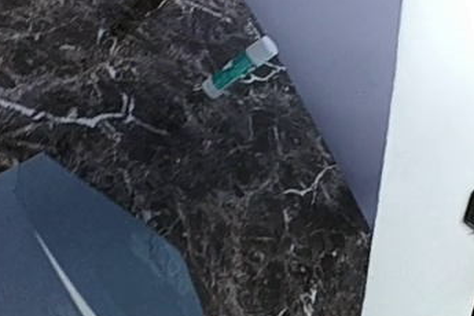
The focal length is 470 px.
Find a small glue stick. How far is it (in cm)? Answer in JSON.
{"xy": [264, 50], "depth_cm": 46.6}
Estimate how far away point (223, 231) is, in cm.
41.8
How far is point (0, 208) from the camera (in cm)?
24.6
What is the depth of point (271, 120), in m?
0.60
